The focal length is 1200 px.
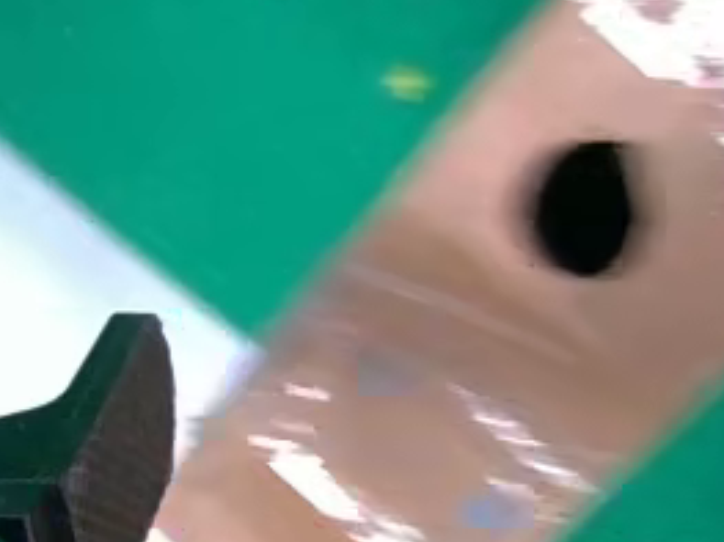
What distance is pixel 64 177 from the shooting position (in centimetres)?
45.4

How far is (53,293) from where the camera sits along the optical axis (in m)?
0.49

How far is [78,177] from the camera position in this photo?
45.2 centimetres

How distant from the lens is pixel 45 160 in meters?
0.45

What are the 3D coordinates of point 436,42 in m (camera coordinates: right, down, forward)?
(0.025, -0.074, 0.389)

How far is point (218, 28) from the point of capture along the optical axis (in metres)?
0.41

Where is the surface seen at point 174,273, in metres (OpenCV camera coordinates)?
(-0.068, 0.001, 0.451)

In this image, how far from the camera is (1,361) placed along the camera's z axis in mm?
514

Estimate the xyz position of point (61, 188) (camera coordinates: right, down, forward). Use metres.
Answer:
(-0.109, -0.030, 0.455)

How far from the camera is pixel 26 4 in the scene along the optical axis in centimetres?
43.8

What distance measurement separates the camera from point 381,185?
1.341 ft

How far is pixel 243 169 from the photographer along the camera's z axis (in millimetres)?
426
